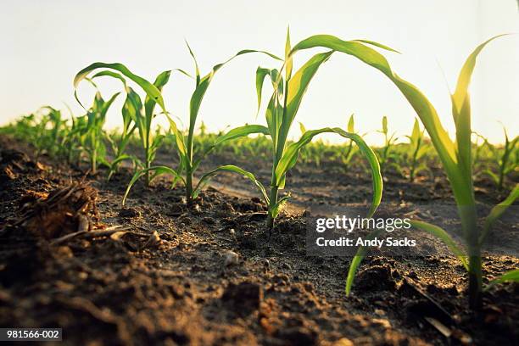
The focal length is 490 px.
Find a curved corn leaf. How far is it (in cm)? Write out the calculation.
Location: (404, 89)
Opposite edges: (316, 35), (460, 177)
Size in pixels = sqrt((460 - 316)**2 + (177 - 35)**2) = 202 px
Real size ~ 19.2 cm
Depth = focal length * real size / size in pixels = 490 * 19.2 / 202 = 46.6 cm
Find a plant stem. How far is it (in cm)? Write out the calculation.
Location: (472, 254)
Opposite edges: (469, 205), (477, 309)
Size in pixels = sqrt((477 - 469)**2 + (309 - 205)**2) = 104 px
Real size ~ 9.7 cm
Depth = focal length * real size / size in pixels = 490 * 9.7 / 104 = 45.7 cm
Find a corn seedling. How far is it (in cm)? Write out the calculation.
Location: (285, 119)
Opposite edges: (273, 225), (288, 33)
Size in pixels = sqrt((288 - 273)**2 + (225 - 33)**2) = 193 px
Real size ~ 24.5 cm
Depth = focal length * real size / size in pixels = 490 * 24.5 / 193 = 62.2 cm
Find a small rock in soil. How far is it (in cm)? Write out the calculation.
Location: (244, 296)
Opposite edges: (223, 293), (262, 298)
Size in pixels = sqrt((262 - 223)**2 + (298 - 293)**2) = 39 px
Real size ~ 3.3 cm
Depth = focal length * real size / size in pixels = 490 * 3.3 / 39 = 41.5 cm
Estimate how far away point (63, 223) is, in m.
0.477
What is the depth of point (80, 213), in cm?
49.4
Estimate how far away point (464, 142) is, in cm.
45.1
